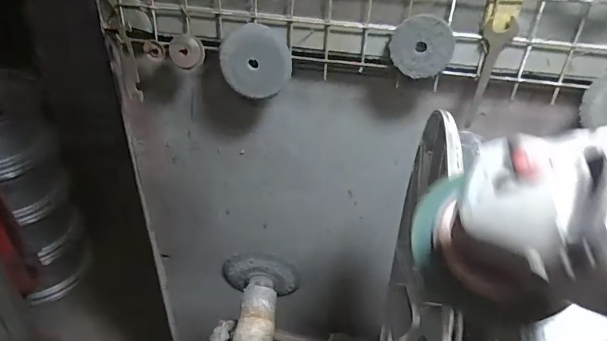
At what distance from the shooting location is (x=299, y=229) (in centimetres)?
85.3

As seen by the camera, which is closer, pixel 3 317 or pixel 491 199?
pixel 491 199

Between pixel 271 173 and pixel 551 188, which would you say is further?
pixel 271 173

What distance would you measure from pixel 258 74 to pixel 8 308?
107.2 centimetres

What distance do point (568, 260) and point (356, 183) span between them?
0.62m

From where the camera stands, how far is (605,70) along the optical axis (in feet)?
1.83

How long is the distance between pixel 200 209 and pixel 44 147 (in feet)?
3.31

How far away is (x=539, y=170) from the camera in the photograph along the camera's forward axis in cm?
19.1

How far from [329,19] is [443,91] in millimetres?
207

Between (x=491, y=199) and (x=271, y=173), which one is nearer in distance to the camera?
(x=491, y=199)

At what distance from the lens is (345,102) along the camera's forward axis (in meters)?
0.69

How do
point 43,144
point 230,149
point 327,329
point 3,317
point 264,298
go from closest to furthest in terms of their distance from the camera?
point 264,298 < point 230,149 < point 327,329 < point 3,317 < point 43,144

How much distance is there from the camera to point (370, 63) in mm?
619

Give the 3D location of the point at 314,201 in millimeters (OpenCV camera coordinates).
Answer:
(21, 58, 823)

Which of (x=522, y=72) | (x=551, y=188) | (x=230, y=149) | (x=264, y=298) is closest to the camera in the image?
(x=551, y=188)

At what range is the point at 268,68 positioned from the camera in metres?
0.64

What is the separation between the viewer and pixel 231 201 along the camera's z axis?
85.0 centimetres

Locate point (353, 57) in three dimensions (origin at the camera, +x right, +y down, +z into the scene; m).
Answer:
(0.072, -0.160, 0.621)

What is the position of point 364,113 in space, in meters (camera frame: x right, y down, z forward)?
(0.097, -0.091, 0.701)

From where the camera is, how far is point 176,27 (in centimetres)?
65.1

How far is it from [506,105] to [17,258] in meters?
1.30

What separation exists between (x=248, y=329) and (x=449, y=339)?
19.40 inches

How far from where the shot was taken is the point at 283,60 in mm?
634
